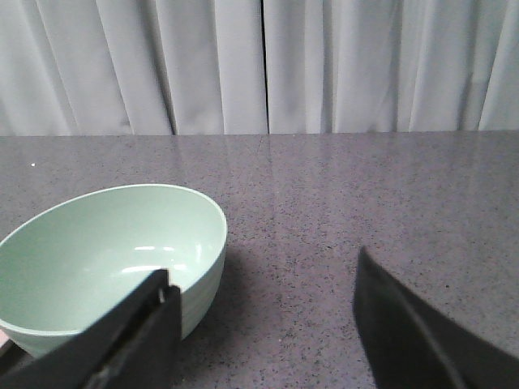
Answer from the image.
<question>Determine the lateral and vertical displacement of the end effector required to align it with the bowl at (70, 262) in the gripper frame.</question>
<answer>It's 19.3 centimetres to the left and 14.6 centimetres down.</answer>
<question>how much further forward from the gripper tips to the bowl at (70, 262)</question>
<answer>25.4 centimetres forward.</answer>
